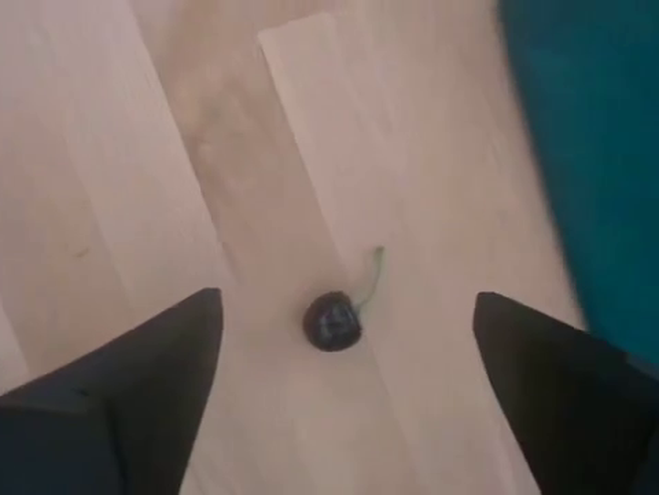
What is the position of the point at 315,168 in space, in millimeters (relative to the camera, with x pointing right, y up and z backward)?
(-7, 36, -204)

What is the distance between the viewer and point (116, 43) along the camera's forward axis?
18.6 cm

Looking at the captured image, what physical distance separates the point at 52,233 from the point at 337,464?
16.0 cm

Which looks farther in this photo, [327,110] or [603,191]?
[603,191]

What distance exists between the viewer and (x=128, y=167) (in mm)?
187

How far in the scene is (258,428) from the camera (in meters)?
0.196

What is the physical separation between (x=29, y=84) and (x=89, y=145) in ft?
0.114

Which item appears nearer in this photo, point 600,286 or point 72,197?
point 72,197

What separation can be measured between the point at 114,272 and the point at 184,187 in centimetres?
4.7

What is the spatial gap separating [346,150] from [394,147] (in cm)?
2.3

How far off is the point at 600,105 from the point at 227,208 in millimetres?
189

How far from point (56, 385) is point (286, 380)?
0.473 ft

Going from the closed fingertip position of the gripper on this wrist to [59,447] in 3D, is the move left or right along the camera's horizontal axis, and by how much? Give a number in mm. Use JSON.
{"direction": "left", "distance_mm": 36}

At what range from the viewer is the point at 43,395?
5.9cm

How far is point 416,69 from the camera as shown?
215 mm

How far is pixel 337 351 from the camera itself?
0.628 ft

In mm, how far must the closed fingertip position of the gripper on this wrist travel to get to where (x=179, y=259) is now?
108

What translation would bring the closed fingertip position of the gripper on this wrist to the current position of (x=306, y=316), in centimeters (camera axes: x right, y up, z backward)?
(-1.5, -1.2, -8.3)

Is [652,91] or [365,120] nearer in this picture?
[365,120]

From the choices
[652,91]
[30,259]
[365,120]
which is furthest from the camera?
[652,91]

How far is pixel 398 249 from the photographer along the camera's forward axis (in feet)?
0.693

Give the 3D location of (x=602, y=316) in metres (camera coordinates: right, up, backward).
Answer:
(0.136, -0.035, -0.228)

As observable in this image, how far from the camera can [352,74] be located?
0.208 m

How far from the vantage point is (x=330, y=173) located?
205mm

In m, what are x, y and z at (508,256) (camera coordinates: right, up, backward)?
(0.088, -0.004, -0.223)

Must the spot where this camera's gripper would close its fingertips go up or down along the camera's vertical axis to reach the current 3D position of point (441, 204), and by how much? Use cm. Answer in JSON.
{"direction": "up", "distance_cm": 3.9}

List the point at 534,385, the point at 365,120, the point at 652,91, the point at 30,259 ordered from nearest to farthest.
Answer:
1. the point at 534,385
2. the point at 30,259
3. the point at 365,120
4. the point at 652,91
